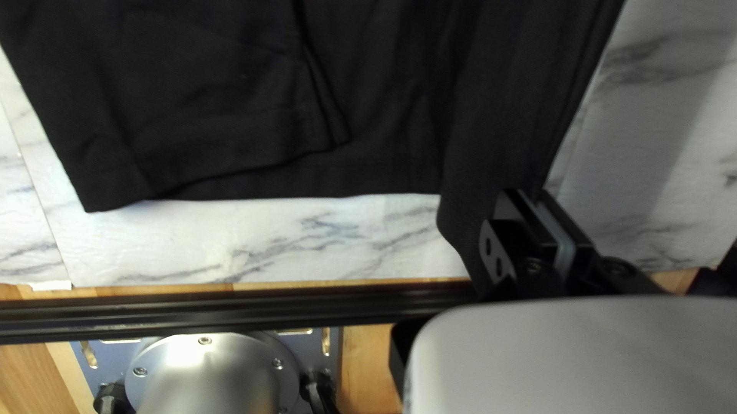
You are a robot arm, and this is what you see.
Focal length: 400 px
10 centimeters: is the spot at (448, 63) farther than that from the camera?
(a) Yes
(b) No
(a) Yes
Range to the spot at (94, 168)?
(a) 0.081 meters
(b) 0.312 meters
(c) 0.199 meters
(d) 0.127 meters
(c) 0.199 meters
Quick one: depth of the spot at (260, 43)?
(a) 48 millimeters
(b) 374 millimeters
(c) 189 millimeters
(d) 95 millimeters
(c) 189 millimeters
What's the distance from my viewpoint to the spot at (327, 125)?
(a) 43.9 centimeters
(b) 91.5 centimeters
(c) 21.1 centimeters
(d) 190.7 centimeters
(c) 21.1 centimeters
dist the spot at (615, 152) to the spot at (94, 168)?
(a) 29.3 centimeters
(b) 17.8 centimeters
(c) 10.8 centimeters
(a) 29.3 centimeters
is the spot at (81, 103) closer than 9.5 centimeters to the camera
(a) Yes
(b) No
(b) No
